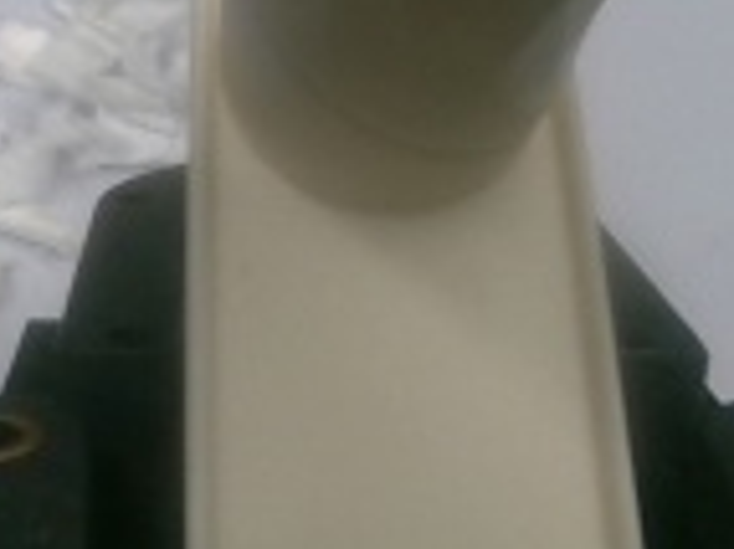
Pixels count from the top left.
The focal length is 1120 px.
As for point (x=597, y=125) and point (x=546, y=377), the farther away is point (x=597, y=125).
Point (x=520, y=531) is at a depth of 0.074 m.
The z-distance from the camera to point (x=387, y=433) is 0.077 m.
